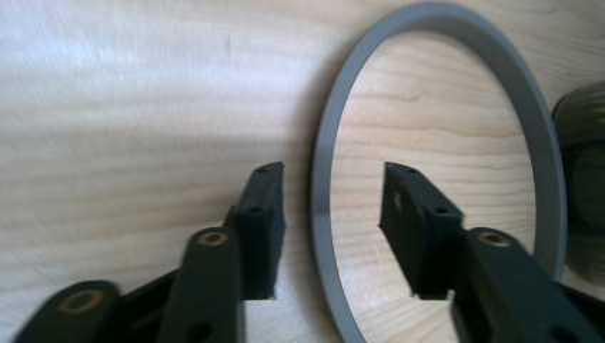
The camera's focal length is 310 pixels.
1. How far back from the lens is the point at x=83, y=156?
That's 9.1 cm.
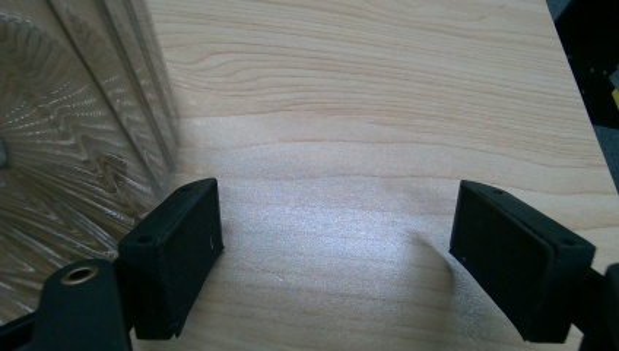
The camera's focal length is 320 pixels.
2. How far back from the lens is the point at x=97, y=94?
That's 6.5 cm.
